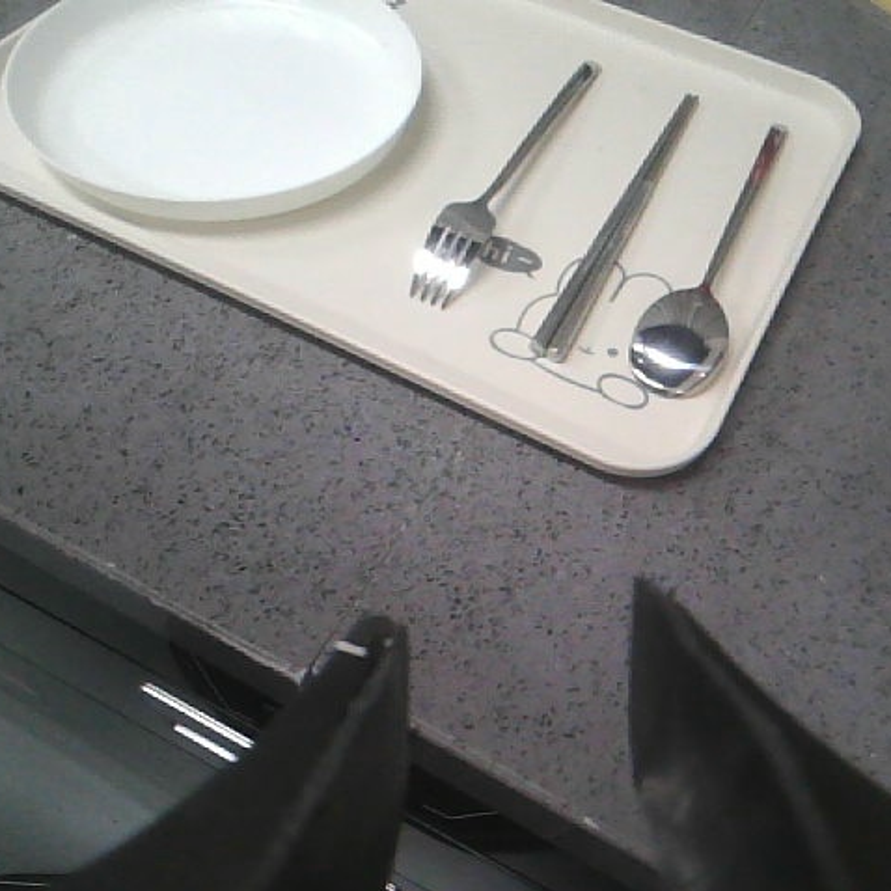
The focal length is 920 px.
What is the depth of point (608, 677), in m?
0.29
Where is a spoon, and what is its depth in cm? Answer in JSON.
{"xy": [681, 336], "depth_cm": 36.4}
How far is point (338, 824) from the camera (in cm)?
7.5
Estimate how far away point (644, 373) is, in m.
0.36
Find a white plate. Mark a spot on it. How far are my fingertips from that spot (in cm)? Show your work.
Where the fingertips would meet: at (530, 677), depth ≈ 11.7 cm
White plate: at (187, 110), depth ≈ 43.4 cm
Ahead = object depth - fingertip depth = 43.4 - 11.7 = 31.7 cm
Right of the fingertips ≈ -15.3 cm
Down from the fingertips ≈ -18.0 cm
Total distance = √(ahead² + right² + down²) = √(31.7² + (-15.3)² + (-18.0)²) = 39.5 cm
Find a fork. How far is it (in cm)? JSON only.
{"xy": [461, 232], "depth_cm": 38.7}
